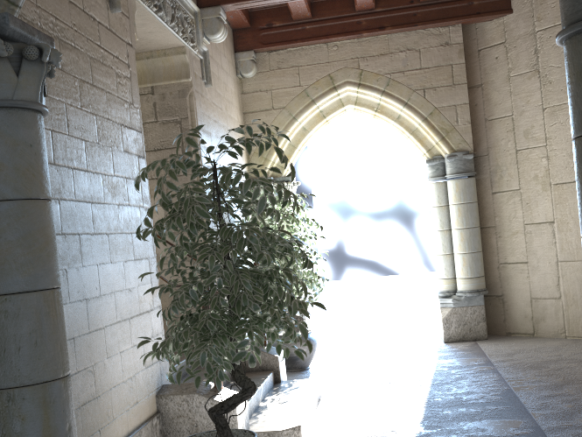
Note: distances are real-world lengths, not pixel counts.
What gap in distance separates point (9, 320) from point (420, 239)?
7.65 m

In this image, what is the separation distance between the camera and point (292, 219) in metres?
6.39

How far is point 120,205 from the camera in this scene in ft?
12.2

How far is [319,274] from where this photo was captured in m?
6.35

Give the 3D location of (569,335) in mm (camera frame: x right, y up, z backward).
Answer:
(2447, -1035, -6876)

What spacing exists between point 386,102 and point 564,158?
169 centimetres

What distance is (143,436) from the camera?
3635 mm

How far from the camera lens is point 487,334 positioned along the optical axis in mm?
7243

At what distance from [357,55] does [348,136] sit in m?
1.95

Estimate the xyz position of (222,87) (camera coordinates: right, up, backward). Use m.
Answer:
(-0.59, 1.12, -6.67)

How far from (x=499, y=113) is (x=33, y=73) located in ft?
19.6

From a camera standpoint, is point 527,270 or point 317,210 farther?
point 317,210

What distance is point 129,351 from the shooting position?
363cm

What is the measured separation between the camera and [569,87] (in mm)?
1844

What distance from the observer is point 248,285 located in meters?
2.92

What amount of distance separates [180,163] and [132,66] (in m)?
1.39

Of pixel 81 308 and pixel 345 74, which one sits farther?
pixel 345 74

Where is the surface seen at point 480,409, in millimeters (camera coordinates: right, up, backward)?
(1122, -1134, -4598)

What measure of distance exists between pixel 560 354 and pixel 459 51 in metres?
2.93

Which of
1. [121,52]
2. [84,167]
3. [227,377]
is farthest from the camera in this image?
[121,52]

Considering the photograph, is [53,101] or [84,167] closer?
[53,101]

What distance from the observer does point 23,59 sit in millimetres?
1955

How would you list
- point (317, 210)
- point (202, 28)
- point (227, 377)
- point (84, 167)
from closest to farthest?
1. point (227, 377)
2. point (84, 167)
3. point (202, 28)
4. point (317, 210)
